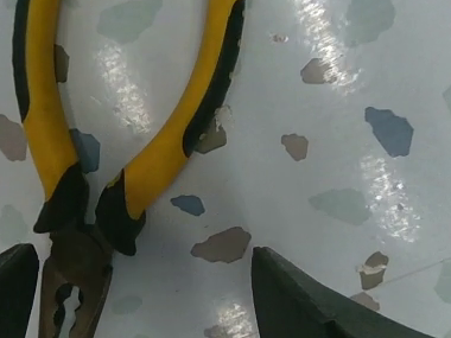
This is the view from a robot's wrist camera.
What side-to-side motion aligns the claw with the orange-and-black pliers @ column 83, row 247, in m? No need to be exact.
Just about 0.02 metres to the left.
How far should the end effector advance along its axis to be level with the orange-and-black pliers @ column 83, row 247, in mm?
7 millimetres more.
